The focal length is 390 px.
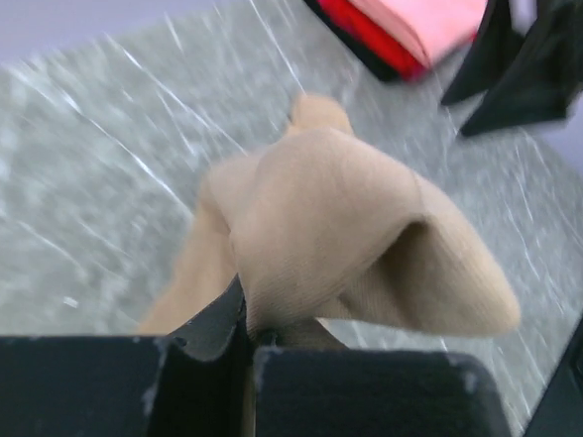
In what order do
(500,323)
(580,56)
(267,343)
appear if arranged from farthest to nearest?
(580,56), (500,323), (267,343)

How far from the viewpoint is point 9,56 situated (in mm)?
428

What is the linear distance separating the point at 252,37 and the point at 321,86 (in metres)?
0.127

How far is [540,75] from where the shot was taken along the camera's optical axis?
11.69 inches

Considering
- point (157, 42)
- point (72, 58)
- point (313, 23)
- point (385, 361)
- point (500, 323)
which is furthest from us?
point (313, 23)

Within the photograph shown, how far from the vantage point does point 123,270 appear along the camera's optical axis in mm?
379

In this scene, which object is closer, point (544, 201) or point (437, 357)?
point (437, 357)

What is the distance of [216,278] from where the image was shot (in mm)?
385

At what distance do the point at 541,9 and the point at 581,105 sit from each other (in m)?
0.513

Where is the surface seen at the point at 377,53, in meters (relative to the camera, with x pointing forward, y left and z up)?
(0.614, -0.134, 0.259)

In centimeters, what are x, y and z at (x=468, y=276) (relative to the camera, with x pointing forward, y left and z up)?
(10.2, -4.6, -1.5)

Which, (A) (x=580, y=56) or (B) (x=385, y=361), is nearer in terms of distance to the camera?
(B) (x=385, y=361)

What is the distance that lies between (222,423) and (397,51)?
0.630 metres

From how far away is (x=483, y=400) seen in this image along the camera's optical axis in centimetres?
3.1

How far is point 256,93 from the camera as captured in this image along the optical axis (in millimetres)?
536

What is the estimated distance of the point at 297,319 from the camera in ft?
0.300

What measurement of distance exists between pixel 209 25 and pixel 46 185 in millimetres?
329

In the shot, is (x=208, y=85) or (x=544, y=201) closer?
(x=208, y=85)

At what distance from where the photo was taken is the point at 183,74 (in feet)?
1.664

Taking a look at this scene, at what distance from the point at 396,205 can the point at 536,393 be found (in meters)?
0.527

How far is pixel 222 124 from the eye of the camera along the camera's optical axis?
495mm

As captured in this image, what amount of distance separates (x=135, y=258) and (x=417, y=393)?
1.297ft

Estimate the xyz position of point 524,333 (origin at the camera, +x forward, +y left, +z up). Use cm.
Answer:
(52.1, -31.2, -15.5)
